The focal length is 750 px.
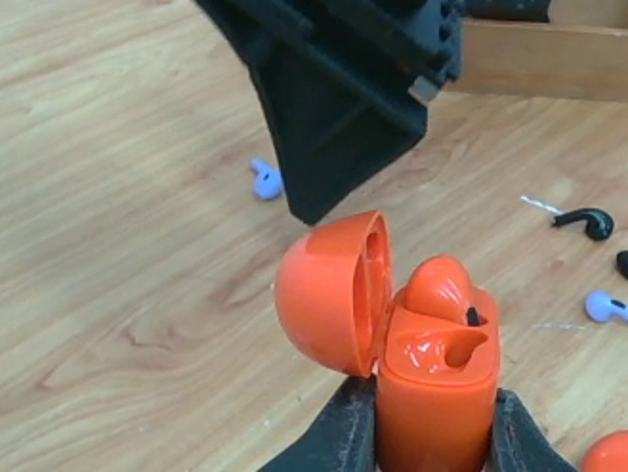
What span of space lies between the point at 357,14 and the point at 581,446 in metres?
0.193

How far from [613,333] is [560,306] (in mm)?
29

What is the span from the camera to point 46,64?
0.510 meters

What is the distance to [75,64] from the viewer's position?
1.676ft

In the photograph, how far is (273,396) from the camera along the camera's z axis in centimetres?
32.1

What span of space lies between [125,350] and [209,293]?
47mm

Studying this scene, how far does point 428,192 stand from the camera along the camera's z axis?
0.419 m

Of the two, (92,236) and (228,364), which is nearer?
(228,364)

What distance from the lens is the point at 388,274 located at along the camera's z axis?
14.4 centimetres

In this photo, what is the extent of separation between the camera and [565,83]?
48.4 centimetres

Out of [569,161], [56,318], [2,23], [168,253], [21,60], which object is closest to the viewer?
[56,318]

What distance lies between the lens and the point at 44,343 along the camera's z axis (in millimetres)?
344

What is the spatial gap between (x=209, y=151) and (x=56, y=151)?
3.24 inches

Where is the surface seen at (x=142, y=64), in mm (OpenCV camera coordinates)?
(-107, -108, 513)

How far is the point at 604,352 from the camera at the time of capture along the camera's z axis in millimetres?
333

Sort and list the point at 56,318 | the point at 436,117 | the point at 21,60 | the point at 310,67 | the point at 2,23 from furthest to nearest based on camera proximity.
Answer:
the point at 2,23
the point at 21,60
the point at 436,117
the point at 56,318
the point at 310,67

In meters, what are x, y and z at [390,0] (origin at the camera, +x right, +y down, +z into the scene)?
(0.026, -0.077, 0.253)

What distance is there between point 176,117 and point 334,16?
23.6 cm

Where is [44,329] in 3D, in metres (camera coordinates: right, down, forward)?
(-0.117, 0.042, 0.350)

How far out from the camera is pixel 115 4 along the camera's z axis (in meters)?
0.570

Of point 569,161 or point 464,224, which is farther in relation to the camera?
point 569,161

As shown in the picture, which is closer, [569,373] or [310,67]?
[310,67]
